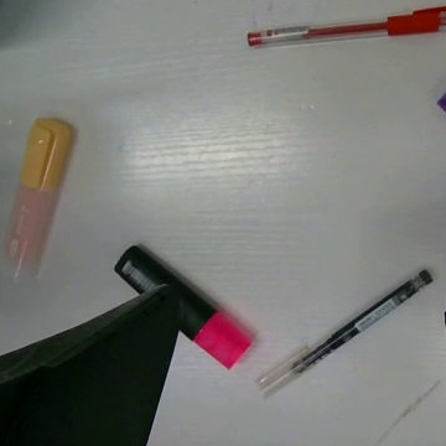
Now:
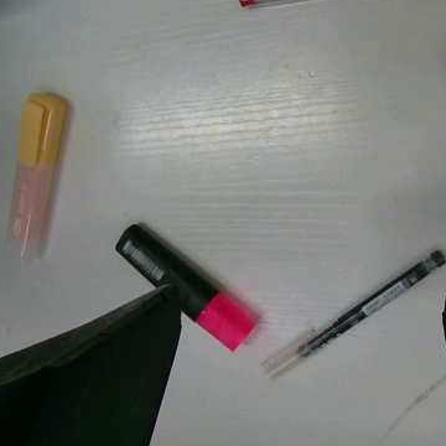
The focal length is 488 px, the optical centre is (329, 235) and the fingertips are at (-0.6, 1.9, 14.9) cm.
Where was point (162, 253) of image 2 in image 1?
[161, 273]
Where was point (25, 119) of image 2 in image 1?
[31, 143]
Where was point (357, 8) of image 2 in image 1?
[353, 51]
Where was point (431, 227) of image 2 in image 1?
[419, 248]
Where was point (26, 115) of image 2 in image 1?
[33, 139]
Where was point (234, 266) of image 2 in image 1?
[232, 287]
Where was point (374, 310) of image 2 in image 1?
[367, 326]
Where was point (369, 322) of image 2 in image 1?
[361, 338]
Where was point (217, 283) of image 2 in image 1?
[214, 302]
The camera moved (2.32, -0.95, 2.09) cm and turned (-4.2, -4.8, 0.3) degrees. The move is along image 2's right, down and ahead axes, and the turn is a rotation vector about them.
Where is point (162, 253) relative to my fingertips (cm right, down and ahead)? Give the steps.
In image 1: (161, 273)
Lens distortion: small
Corrected for the turn = (161, 273) rotated by (4.2, 4.8, -0.3) degrees = (206, 237)
Parallax in x = 206 - 162 = 44 px
Pixels from centre = 206 - 329 = -123 px
Depth = (focal length × move right - pixels from centre × move ahead) / parallax = (488 × 2.32 - (-123) × 2.09) / 44 = (1132.16 - (-257.07)) / 44 = 1389.23 / 44 = 31.6 cm
Right of the camera = (x - centre x) × depth / focal length = (162 - 329) × 31.6 / 488 = -10.8 cm
Down from the camera = (y - centre y) × depth / focal length = (253 - 235) × 31.6 / 488 = 1.2 cm
From the fingertips = (right, down, depth) - fingertips = (-10.8, 1.2, 31.6) - (-0.6, 1.9, 14.9) = (-10.2, -0.7, 16.7) cm
If I closed now, would that point be between the fingertips? no
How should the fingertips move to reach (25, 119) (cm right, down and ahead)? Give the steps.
In image 1: (31, 143)
Lens distortion: small
Corrected for the turn = (31, 143) rotated by (4.2, 4.8, -0.3) degrees = (80, 112)
Parallax in x = 80 - 25 = 55 px
Pixels from centre = 80 - 329 = -249 px
Depth = (focal length × move right - pixels from centre × move ahead) / parallax = (488 × 2.32 - (-249) × 2.09) / 55 = (1132.16 - (-520.41)) / 55 = 1652.57 / 55 = 30.0 cm
Right of the camera ≈ -18.9 cm
Down from the camera ≈ -7.2 cm
From the fingertips = (right, down, depth) - fingertips = (-18.9, -7.2, 30.0) - (-0.6, 1.9, 14.9) = (-18.3, -9.1, 15.1) cm
If I closed now, would that point be between the fingertips? no
